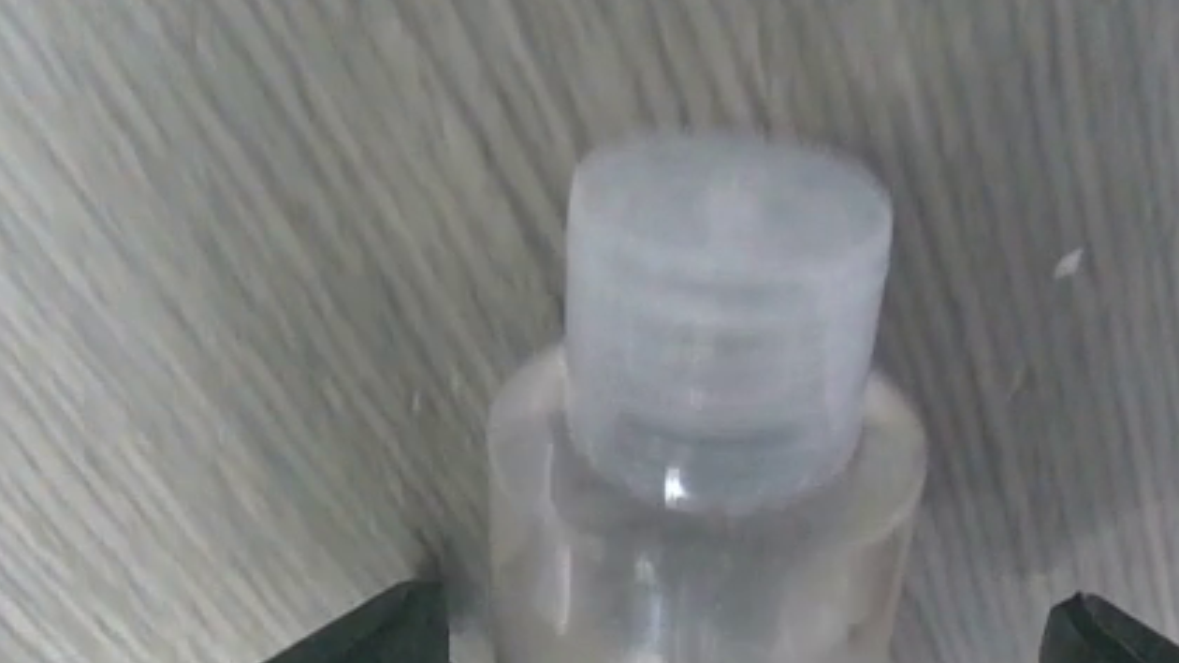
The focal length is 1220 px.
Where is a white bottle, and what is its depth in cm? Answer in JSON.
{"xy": [708, 453], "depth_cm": 10.3}
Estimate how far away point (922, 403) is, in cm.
13.9
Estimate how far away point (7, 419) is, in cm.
12.7
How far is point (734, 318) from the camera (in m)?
0.096
